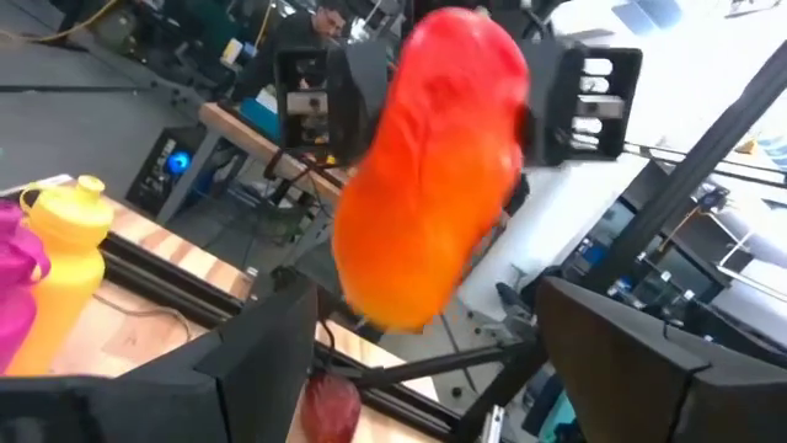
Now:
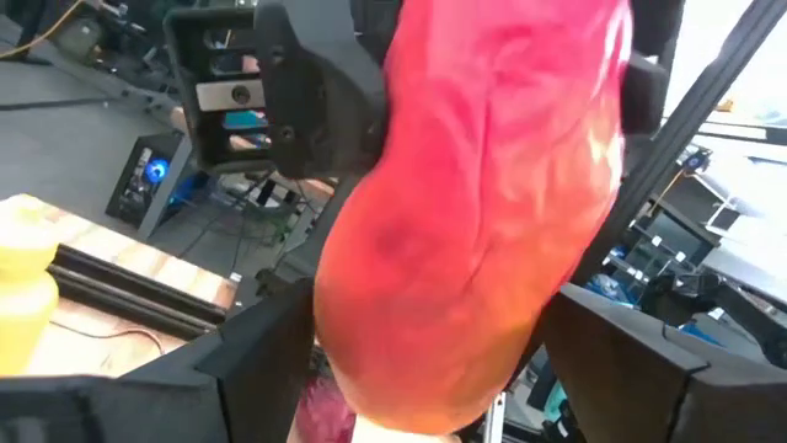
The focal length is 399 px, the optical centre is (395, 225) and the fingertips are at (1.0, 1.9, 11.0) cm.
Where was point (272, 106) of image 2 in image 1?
[333, 113]
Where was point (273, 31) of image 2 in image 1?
[337, 65]
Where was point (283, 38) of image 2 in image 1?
[342, 70]
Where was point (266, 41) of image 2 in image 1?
[332, 71]
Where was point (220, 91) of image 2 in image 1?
[302, 100]
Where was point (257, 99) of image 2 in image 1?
[324, 107]
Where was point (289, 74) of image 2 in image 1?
[344, 94]
